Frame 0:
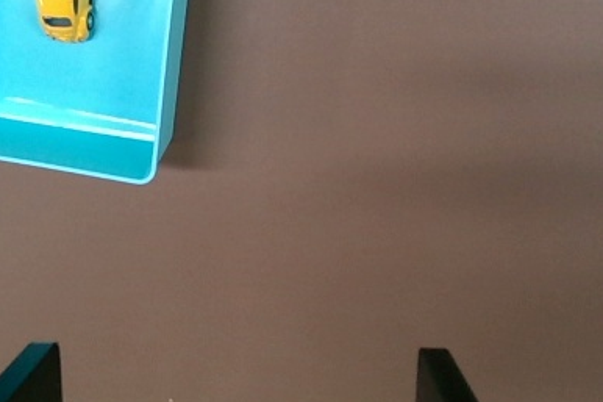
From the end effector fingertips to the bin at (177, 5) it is 40.7 centimetres.
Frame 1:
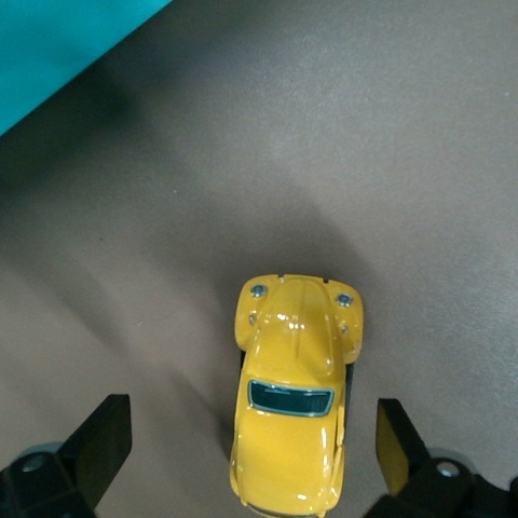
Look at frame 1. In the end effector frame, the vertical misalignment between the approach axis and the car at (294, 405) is 1.4 centimetres up.
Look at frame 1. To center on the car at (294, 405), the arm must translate right.
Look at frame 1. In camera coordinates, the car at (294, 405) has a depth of 14.8 centimetres.
